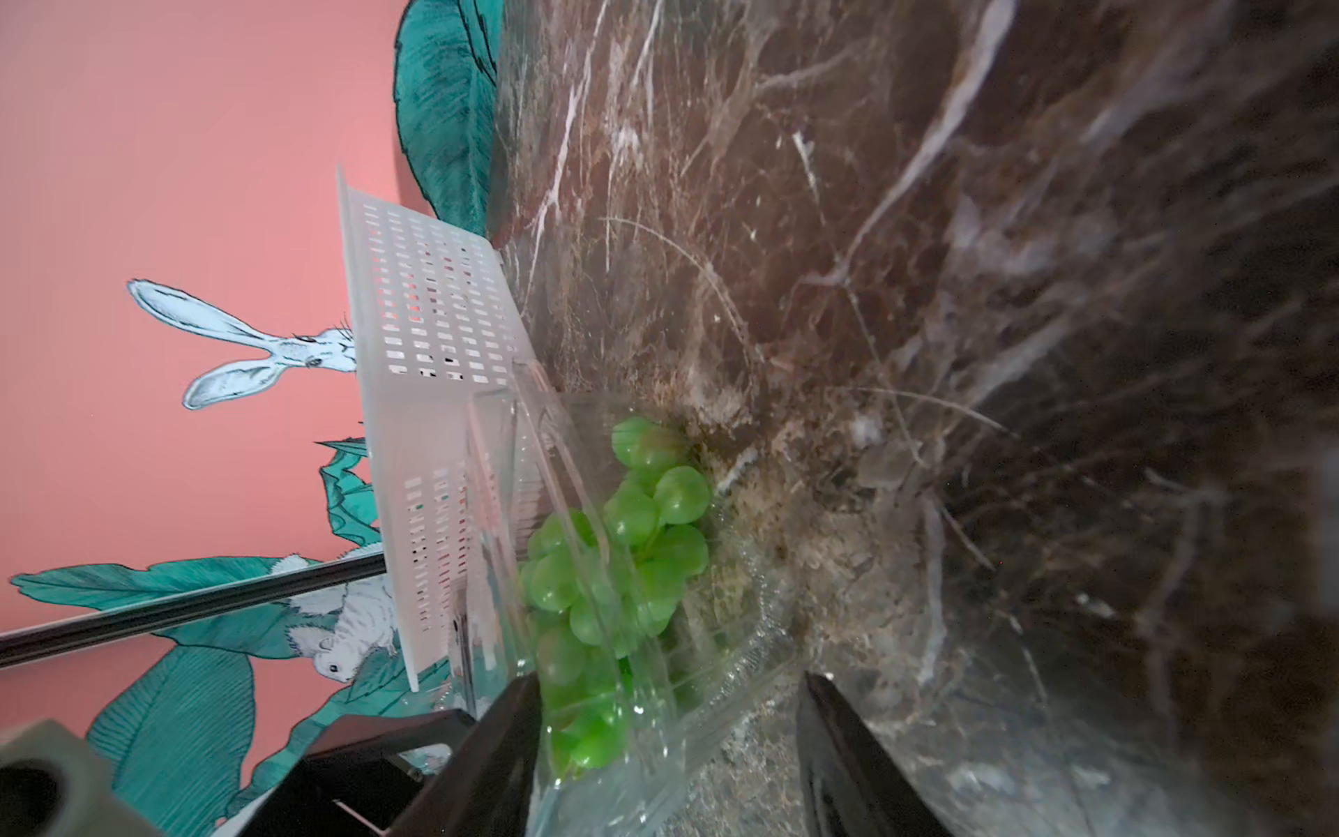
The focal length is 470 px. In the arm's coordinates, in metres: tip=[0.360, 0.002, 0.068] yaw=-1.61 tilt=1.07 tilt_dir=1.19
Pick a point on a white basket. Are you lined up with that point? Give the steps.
White basket: pixel (439, 333)
Going straight down, the gripper lands at: (853, 619)
Error right in the picture ≈ -0.240 m
Error up in the picture ≈ 0.072 m
Picture right, in the arm's axes = (cos(yaw), sin(yaw)) = (cos(-1.61), sin(-1.61)) = (-0.039, -0.999)
Picture up, in the arm's axes = (-sin(yaw), cos(yaw)) = (0.999, -0.039)
Move = error right × picture right + error up × picture up = -0.240 × (-0.039, -0.999) + 0.072 × (0.999, -0.039) = (0.081, 0.237) m
Target = tip + move = (0.360, 0.002) + (0.081, 0.237) = (0.441, 0.239) m
Distance to move = √(0.081² + 0.237²) = 0.250 m
Lined up (within 0.02 m)? 0.250 ≥ 0.02, so no
